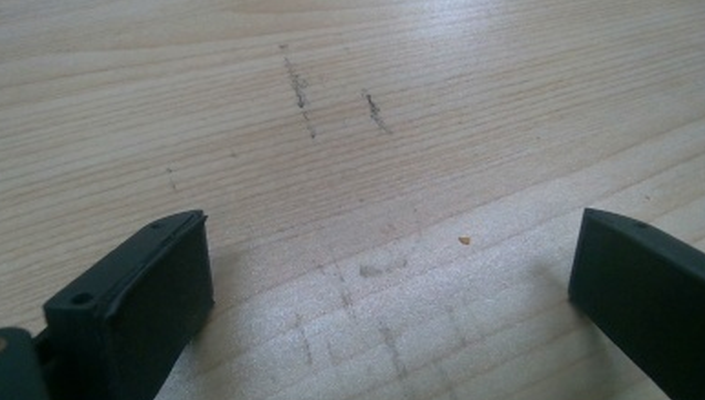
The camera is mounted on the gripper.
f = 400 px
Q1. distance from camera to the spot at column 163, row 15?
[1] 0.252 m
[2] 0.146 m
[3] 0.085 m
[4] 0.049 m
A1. 2

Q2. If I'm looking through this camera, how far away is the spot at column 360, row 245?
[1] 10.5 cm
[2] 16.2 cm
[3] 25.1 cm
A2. 1

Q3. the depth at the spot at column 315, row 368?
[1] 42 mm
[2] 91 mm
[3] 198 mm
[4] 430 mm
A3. 2

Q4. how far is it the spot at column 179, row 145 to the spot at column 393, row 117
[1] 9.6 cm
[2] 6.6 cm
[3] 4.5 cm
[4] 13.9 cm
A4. 2

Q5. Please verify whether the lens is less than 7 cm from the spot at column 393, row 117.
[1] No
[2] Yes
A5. 1

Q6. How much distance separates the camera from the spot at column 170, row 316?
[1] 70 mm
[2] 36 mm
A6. 1

